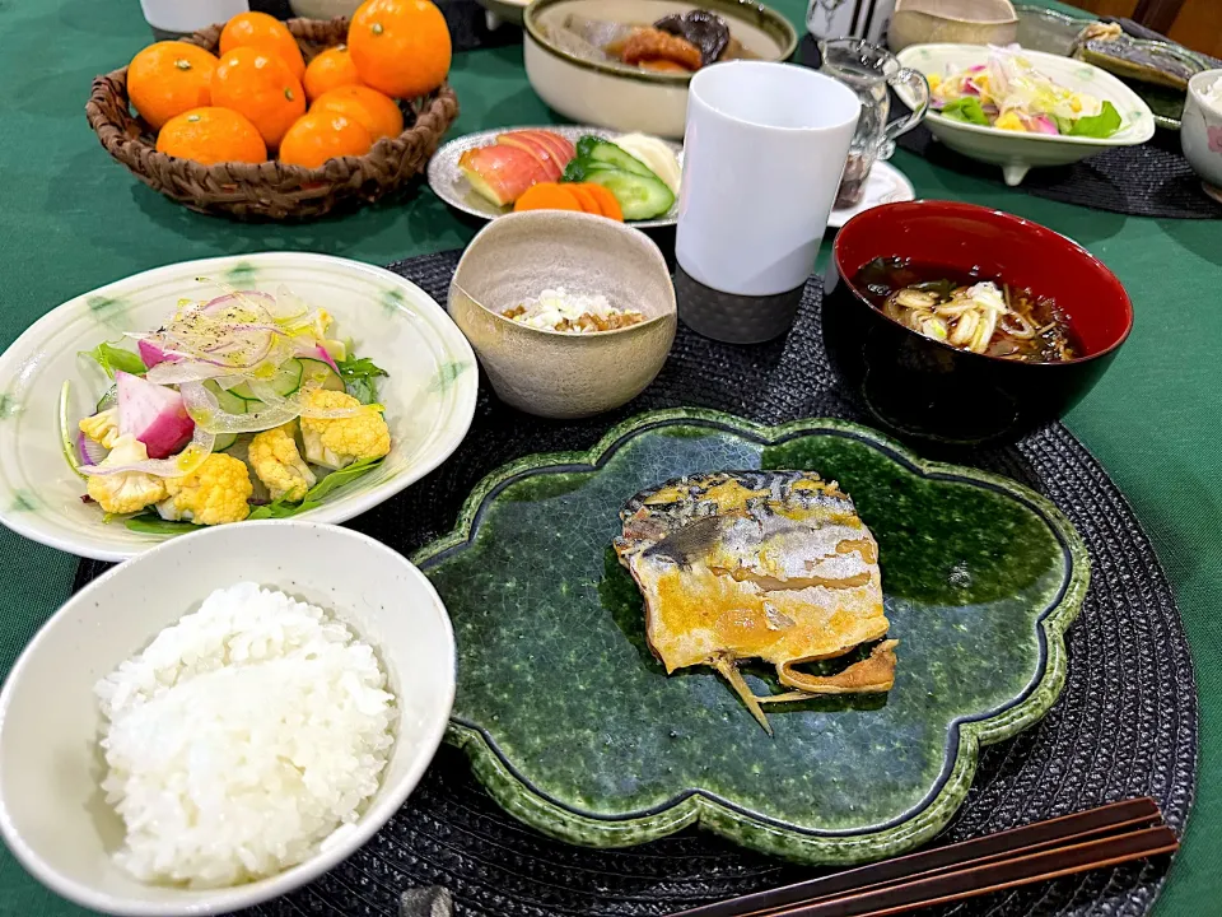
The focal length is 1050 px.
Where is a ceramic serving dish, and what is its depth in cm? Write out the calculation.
Pixel: (689, 725)
Edge pixels: (465, 659), (1060, 638)
Size in the image = sqrt((1060 - 465)^2 + (659 - 638)^2) = 595 px
Physical size ≈ 20.7 cm
Depth = focal length * physical size / size in the image = 1050 * 20.7 / 595 = 36.5 cm
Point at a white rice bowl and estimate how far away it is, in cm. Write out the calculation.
Pixel: (241, 739)
Edge pixels: (126, 869), (345, 627)
Size in the image = sqrt((345 - 126)^2 + (869 - 627)^2) = 326 px
Physical size ≈ 9.6 cm
Depth = focal length * physical size / size in the image = 1050 * 9.6 / 326 = 30.9 cm
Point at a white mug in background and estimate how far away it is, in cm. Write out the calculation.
Pixel: (756, 194)
Edge pixels: (726, 339), (784, 64)
Size in the image = sqrt((784 - 726)^2 + (339 - 64)^2) = 281 px
Physical size ≈ 12.6 cm
Depth = focal length * physical size / size in the image = 1050 * 12.6 / 281 = 47.1 cm
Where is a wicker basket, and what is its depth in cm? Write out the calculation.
Pixel: (271, 175)
Edge pixels: (98, 139), (434, 149)
Size in the image = sqrt((434 - 98)^2 + (149 - 139)^2) = 336 px
Physical size ≈ 17.3 cm
Depth = focal length * physical size / size in the image = 1050 * 17.3 / 336 = 54.1 cm
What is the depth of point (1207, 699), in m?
0.381
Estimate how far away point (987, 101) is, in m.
0.681
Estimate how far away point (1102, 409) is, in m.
0.504
